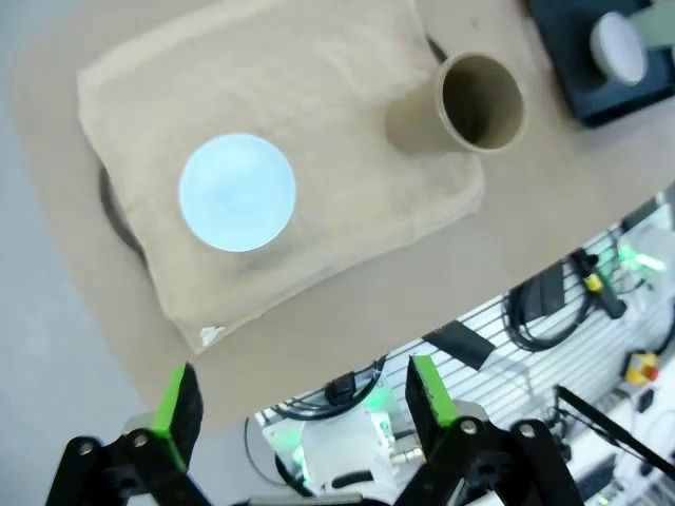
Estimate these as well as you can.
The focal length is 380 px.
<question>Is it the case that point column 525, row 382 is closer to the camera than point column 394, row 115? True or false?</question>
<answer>false</answer>
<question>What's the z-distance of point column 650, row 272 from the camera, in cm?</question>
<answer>63.7</answer>
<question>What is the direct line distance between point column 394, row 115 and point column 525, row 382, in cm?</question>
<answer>61.9</answer>
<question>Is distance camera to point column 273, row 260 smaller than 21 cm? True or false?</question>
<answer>false</answer>
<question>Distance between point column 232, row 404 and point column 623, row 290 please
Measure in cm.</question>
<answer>83.8</answer>
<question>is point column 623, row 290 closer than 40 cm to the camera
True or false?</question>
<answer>false</answer>
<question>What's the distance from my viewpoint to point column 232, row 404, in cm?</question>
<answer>46.6</answer>
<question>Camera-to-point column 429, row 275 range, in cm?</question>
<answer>46.9</answer>
